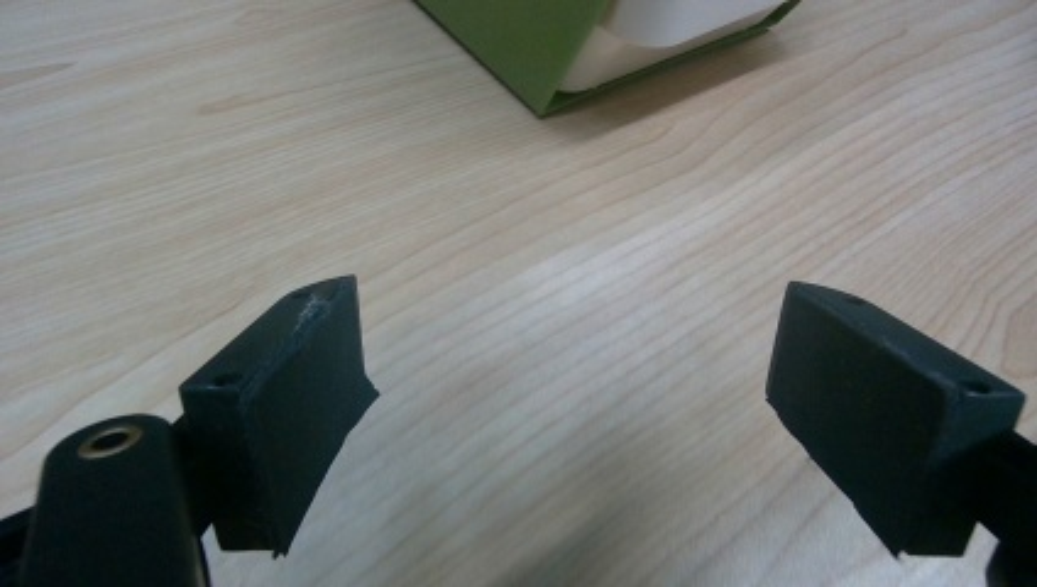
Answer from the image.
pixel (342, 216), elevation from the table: 0.0 centimeters
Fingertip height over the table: 3.1 centimeters
